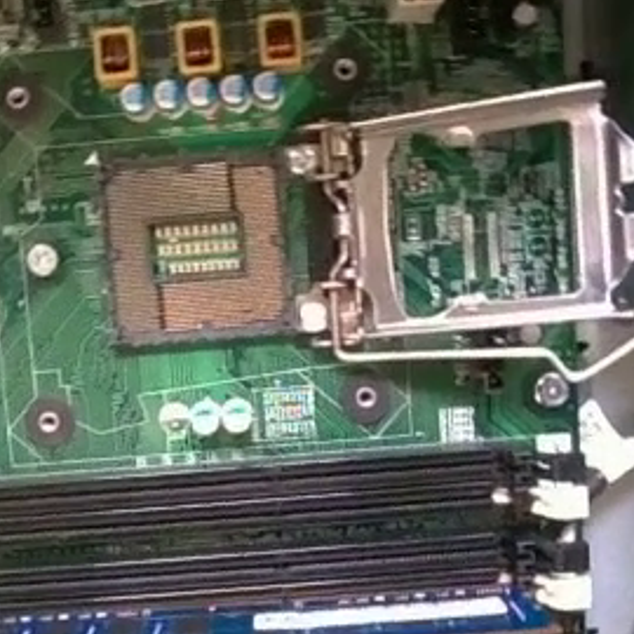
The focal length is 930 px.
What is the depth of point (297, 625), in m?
0.200
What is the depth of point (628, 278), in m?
0.191
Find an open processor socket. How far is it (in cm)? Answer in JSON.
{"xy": [193, 247], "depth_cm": 21.6}
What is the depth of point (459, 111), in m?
0.196
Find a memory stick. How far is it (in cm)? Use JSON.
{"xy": [243, 623], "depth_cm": 20.7}
